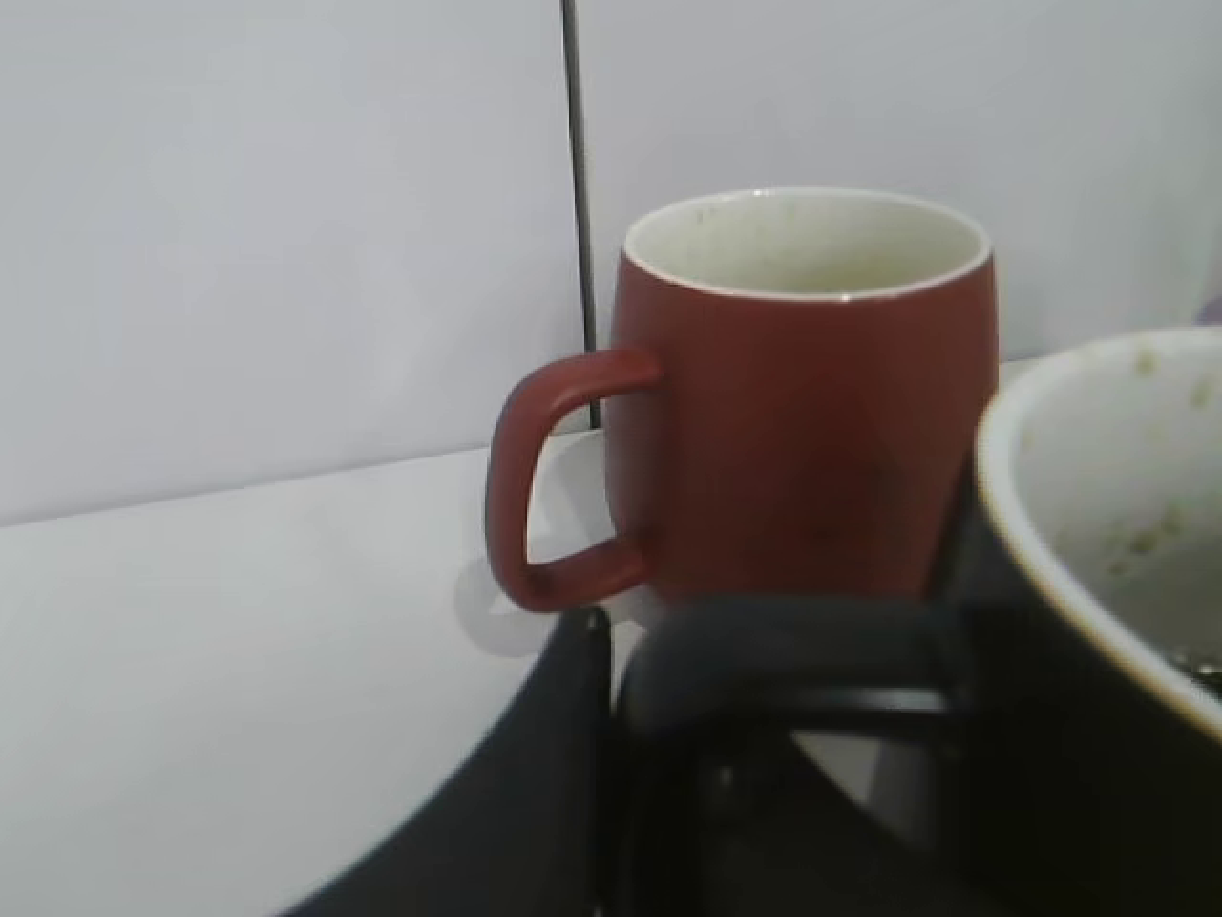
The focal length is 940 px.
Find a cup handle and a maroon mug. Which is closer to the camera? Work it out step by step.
Cup handle: at (608, 568), depth ≈ 20.7 cm
Maroon mug: at (795, 373), depth ≈ 17.7 cm
Comparison: 17.7 < 20.7
Answer: maroon mug
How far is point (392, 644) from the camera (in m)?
0.215
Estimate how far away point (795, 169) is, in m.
0.291
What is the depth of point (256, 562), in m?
0.247
